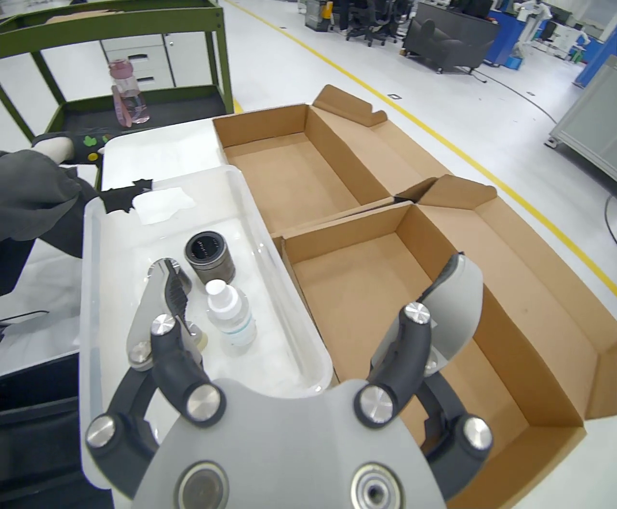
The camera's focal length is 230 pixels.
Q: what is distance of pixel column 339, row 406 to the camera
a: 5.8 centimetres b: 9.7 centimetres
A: a: 5.8 centimetres
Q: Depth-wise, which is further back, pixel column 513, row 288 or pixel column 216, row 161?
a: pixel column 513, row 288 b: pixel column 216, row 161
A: b: pixel column 216, row 161
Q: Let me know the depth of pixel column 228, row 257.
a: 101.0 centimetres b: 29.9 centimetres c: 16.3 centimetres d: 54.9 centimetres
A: b: 29.9 centimetres
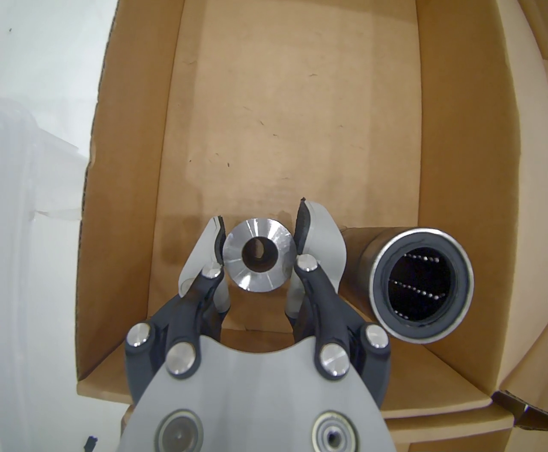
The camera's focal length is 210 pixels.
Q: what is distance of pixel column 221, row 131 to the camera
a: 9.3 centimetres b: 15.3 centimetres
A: b: 15.3 centimetres
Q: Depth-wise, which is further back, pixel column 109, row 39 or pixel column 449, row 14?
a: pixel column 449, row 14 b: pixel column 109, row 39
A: a: pixel column 449, row 14
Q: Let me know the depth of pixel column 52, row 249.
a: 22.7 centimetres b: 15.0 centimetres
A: b: 15.0 centimetres
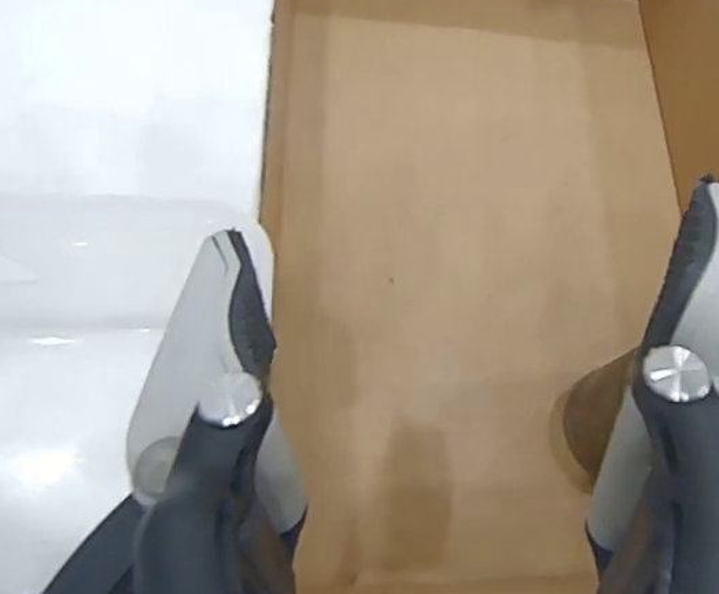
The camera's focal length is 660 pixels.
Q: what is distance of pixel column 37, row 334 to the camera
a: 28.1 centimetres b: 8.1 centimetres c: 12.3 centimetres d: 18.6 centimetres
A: a: 28.1 centimetres
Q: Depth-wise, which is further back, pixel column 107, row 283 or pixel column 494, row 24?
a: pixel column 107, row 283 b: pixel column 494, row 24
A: b: pixel column 494, row 24
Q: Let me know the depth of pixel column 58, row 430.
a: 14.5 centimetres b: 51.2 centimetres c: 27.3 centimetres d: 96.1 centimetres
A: c: 27.3 centimetres
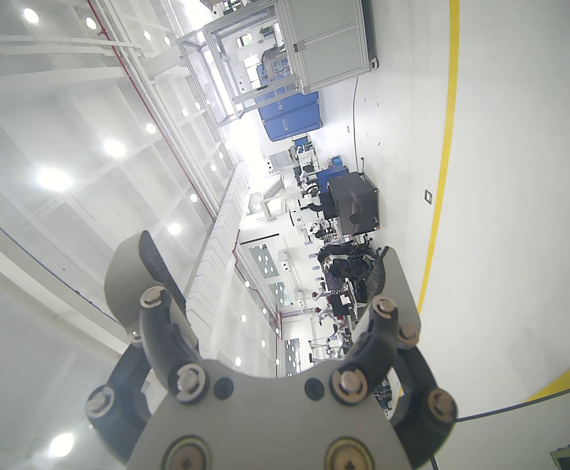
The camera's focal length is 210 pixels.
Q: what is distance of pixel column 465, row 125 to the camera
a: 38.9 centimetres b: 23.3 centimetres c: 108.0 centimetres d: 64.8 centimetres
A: c: 108.0 centimetres
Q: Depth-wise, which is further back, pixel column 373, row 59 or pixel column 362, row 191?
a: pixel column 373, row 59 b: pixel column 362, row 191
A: b: pixel column 362, row 191
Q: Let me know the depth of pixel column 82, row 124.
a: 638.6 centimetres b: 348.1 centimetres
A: b: 348.1 centimetres
